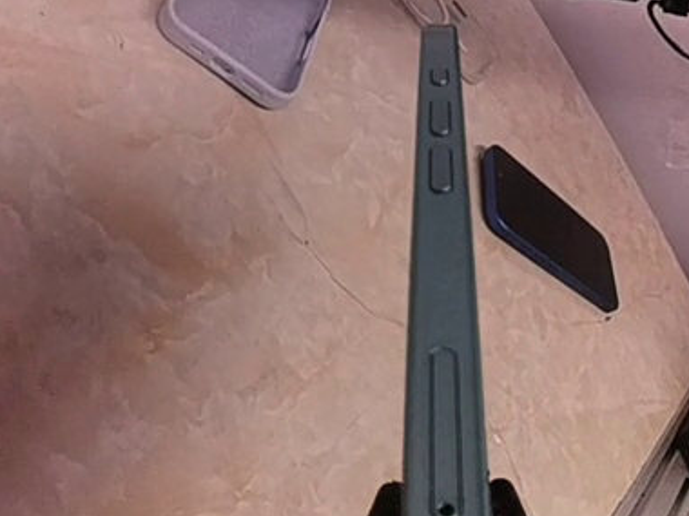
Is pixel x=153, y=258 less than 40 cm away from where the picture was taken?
yes
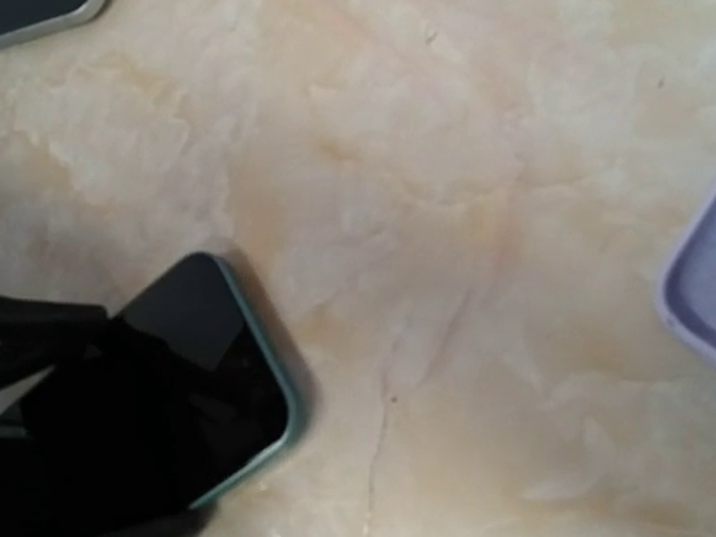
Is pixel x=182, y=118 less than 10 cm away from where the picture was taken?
no
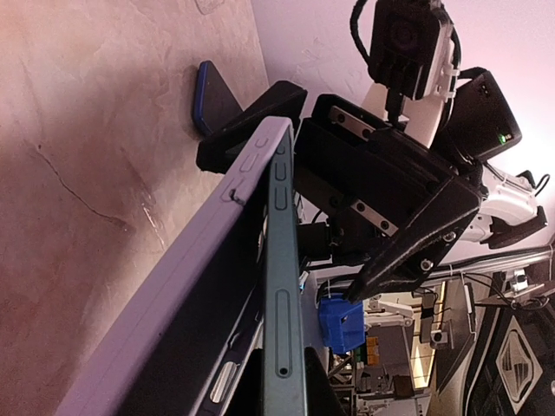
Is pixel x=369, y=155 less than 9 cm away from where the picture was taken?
no
